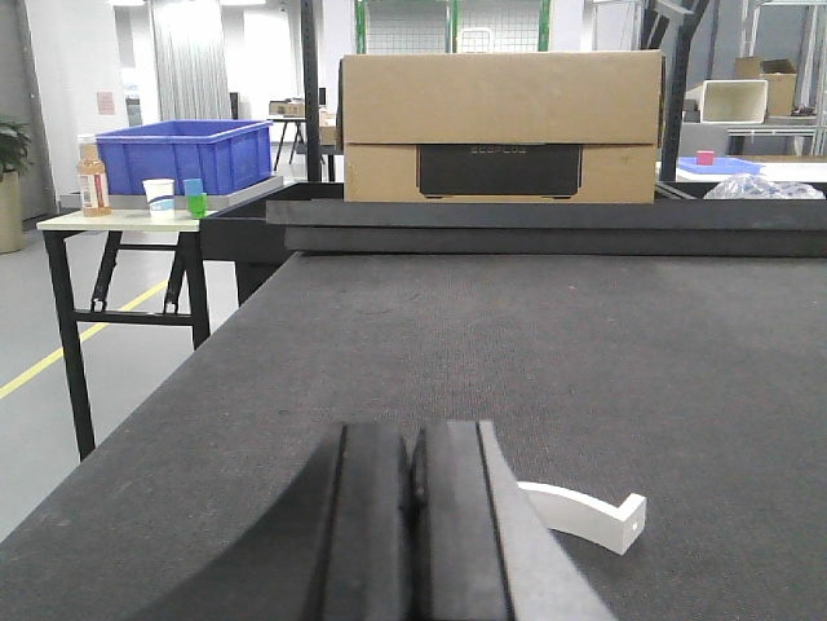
Q1. Ignoring the half of the frame that the blue bin at [220, 152] is in, which half remains to look at, left or right?
A1. Right

Q2. Which half of the picture would contain the blue bin at [220, 152], left or right, after a flip that keeps the top and bottom edges where they are?
A2. Right

